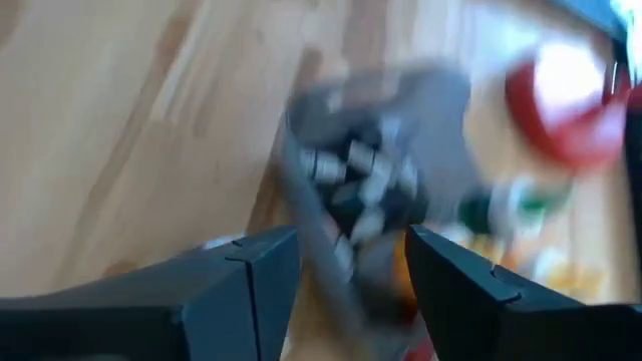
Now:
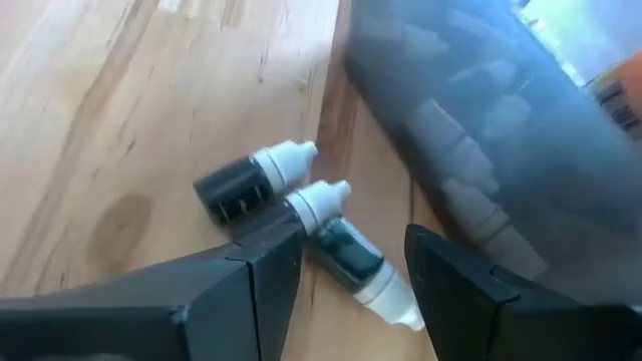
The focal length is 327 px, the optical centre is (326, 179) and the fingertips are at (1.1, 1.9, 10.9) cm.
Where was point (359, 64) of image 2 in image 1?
[284, 176]
